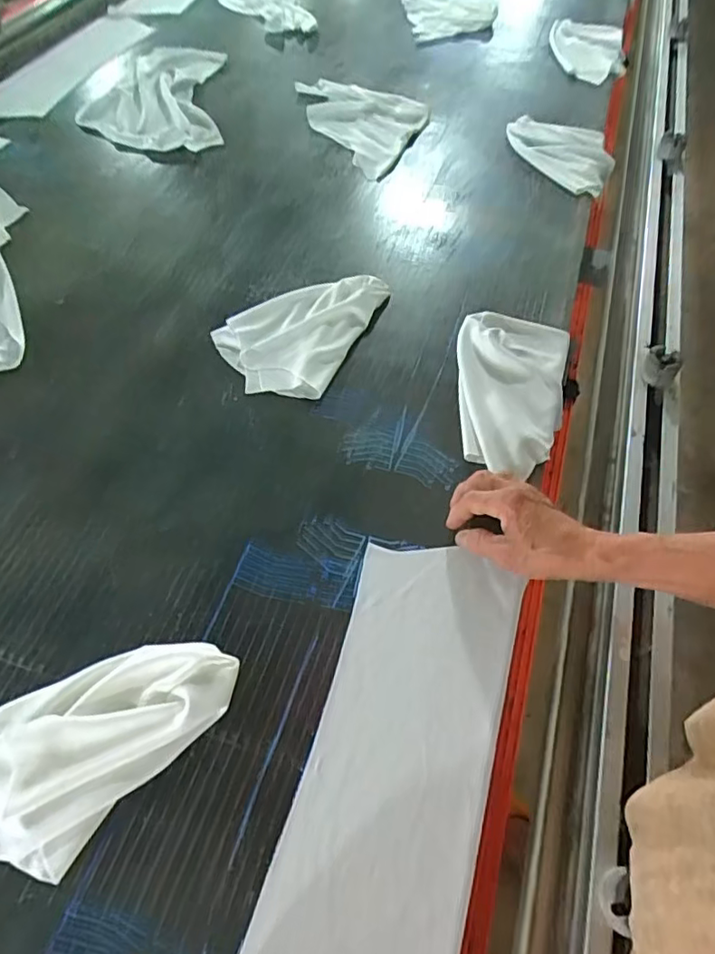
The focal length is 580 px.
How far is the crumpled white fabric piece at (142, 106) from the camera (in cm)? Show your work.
Endpoints: (76, 122), (214, 122)
Actual size ~ 24.6 cm
Apparent size = 214 - 76 = 138 px
Distance = focal length * actual size / apparent size = 580 * 24.6 / 138 = 103.4 cm
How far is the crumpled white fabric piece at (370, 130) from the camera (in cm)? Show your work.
Endpoints: (295, 82), (396, 163)
Actual size ~ 22.0 cm
Apparent size = sqrt((396 - 295)**2 + (163 - 82)**2) = 129 px
Distance = focal length * actual size / apparent size = 580 * 22.0 / 129 = 98.9 cm
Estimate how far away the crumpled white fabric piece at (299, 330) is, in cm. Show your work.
Endpoints: (224, 361), (388, 287)
Actual size ~ 22.2 cm
Apparent size = sqrt((388 - 224)**2 + (361 - 287)**2) = 180 px
Distance = focal length * actual size / apparent size = 580 * 22.2 / 180 = 71.5 cm
